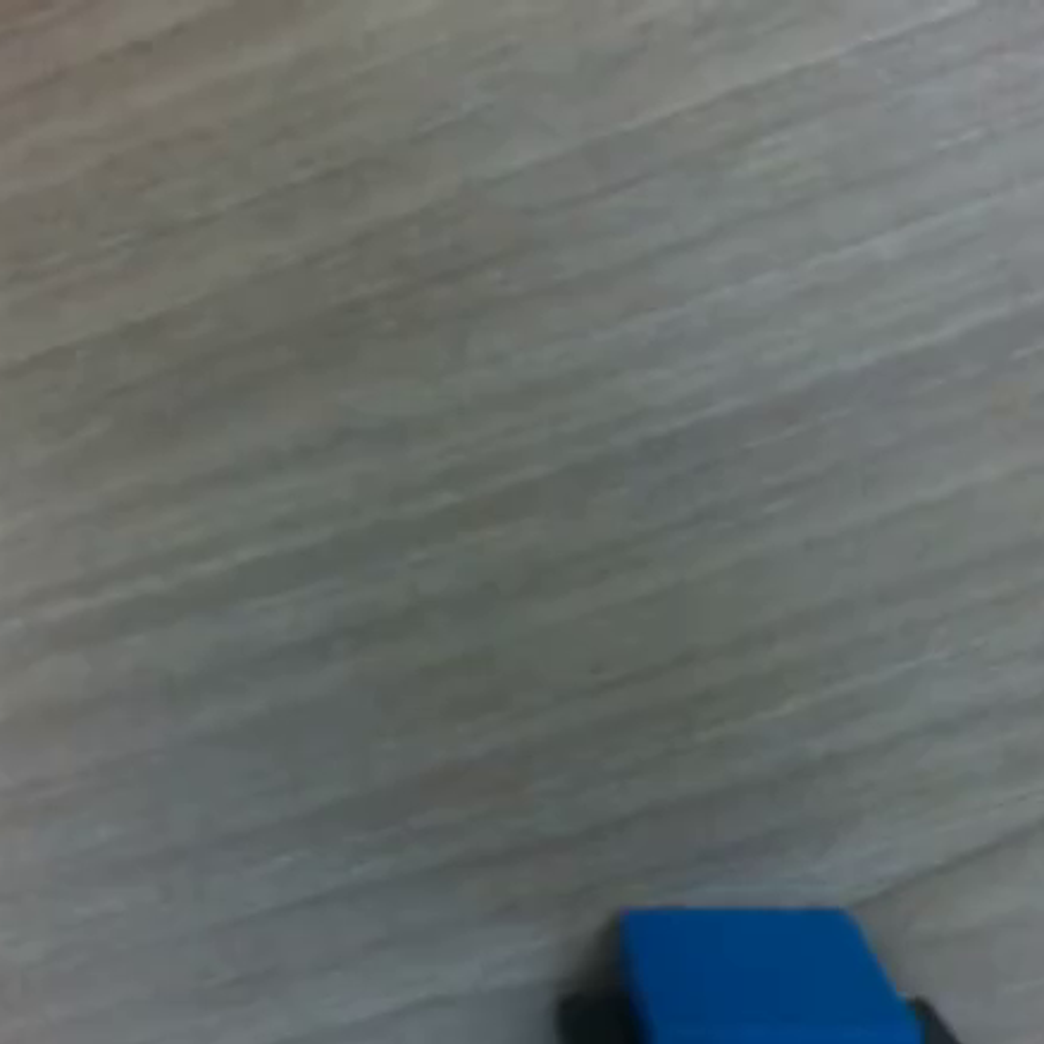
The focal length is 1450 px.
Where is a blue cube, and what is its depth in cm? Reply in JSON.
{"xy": [783, 1038], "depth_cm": 13.8}
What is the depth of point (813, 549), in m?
0.154
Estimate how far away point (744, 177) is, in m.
0.146
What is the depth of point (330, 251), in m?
0.149
